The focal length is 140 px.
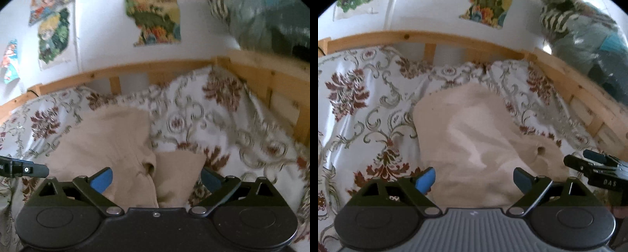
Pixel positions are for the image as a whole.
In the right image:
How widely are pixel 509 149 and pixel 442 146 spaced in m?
0.114

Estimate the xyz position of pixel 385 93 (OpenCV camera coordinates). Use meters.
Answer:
(-0.268, -0.123, 0.359)

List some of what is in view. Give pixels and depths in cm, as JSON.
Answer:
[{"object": "floral bed cover", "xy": [366, 108], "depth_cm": 30.0}, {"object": "beige garment", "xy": [473, 139], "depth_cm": 23.1}, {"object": "wooden bed rail", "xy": [453, 41], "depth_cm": 52.1}]

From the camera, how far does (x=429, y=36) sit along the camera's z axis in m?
0.465

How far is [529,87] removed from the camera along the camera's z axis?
519 mm

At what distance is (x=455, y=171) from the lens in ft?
0.612

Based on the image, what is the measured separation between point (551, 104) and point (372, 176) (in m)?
0.641

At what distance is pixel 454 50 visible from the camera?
558 millimetres

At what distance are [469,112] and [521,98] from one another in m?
0.305

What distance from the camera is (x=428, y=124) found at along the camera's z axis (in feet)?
0.816

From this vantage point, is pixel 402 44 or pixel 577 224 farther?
pixel 402 44

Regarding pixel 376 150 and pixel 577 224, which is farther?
pixel 376 150

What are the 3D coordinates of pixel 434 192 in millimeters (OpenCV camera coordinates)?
(-56, 81, 185)

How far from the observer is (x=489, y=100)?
34.3cm

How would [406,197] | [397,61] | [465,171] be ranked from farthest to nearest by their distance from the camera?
[397,61] > [465,171] > [406,197]

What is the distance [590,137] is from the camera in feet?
1.284

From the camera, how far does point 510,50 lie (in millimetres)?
634

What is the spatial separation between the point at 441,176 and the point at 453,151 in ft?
0.134
